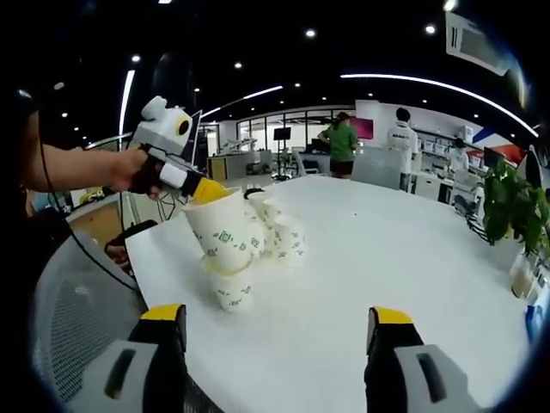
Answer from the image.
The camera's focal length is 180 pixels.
In terms of distance to the camera, which is greater: the spot at (x=361, y=348) or the spot at (x=203, y=329)?
(a) the spot at (x=203, y=329)
(b) the spot at (x=361, y=348)
(a) the spot at (x=203, y=329)
Please tell me the depth of the spot at (x=164, y=320) as seen from the camera.
(a) 0.109 meters
(b) 0.072 meters
(c) 0.163 meters
(d) 0.244 meters
(b) 0.072 meters
What's the range from the camera to the spot at (x=387, y=215)?
(a) 1.104 meters
(b) 0.556 meters
(c) 0.281 meters
(d) 0.141 meters
(b) 0.556 meters
Camera distance of the spot at (x=406, y=117)?
(a) 1.544 meters
(b) 1.001 meters
(a) 1.544 meters
How far back from the lens is the spot at (x=178, y=147)?
(a) 0.231 meters
(b) 0.489 meters
(a) 0.231 meters
Compute the depth of the spot at (x=217, y=168) in camera coordinates.
(a) 4.705 meters
(b) 10.075 meters
(a) 4.705 meters
Please determine how far apart the spot at (x=361, y=348) and the spot at (x=387, y=215) are.
(a) 0.124 meters
(b) 0.518 meters
(c) 0.253 meters
(b) 0.518 meters
